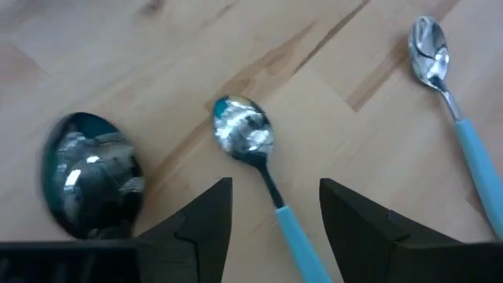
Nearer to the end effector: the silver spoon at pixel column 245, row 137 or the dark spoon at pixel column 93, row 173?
silver spoon

